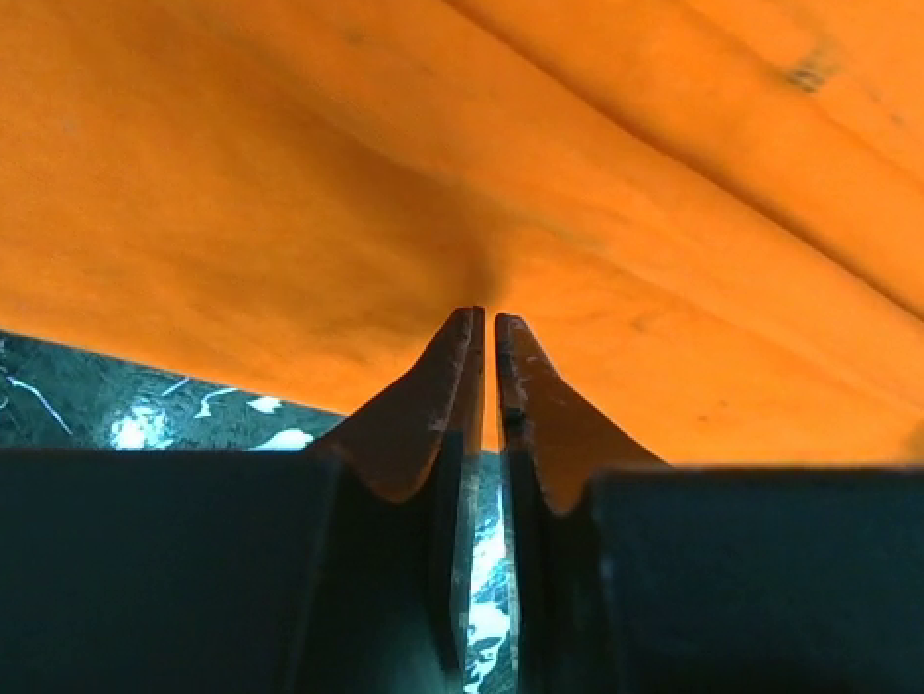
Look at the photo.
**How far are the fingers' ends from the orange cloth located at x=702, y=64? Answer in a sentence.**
The distance from the fingertips to the orange cloth is 6.5 centimetres.

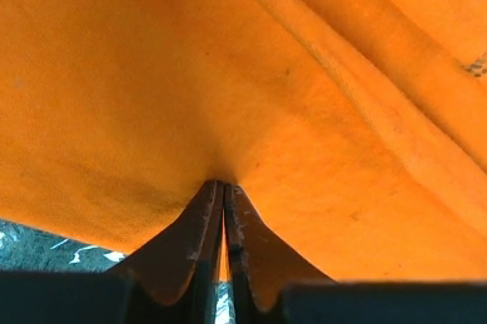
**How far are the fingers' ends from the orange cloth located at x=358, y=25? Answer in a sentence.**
The distance from the fingertips to the orange cloth is 6.4 centimetres.

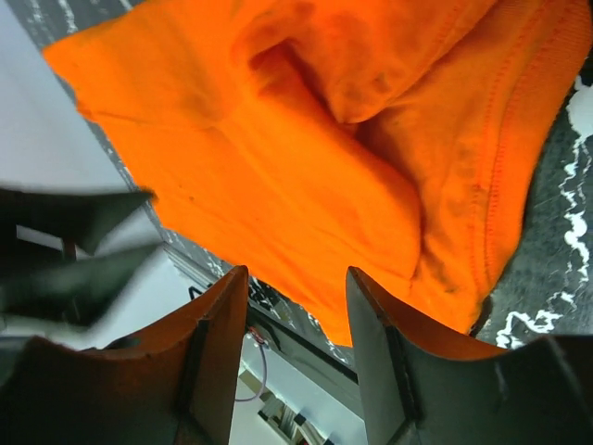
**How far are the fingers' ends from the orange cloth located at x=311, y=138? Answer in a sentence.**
The distance from the fingertips to the orange cloth is 7.1 centimetres.

